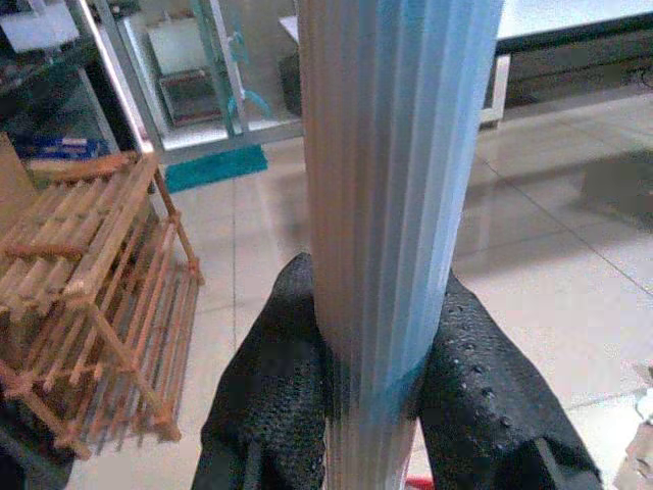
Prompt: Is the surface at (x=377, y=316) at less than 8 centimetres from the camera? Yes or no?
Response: Yes.

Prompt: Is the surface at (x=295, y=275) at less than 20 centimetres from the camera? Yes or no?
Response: Yes.

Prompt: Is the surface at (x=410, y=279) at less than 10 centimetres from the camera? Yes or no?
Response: Yes.

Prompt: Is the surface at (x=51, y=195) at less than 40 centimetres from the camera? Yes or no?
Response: No.

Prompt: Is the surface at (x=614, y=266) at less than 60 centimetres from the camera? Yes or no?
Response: No.

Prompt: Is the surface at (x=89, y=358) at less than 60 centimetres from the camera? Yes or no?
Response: No.

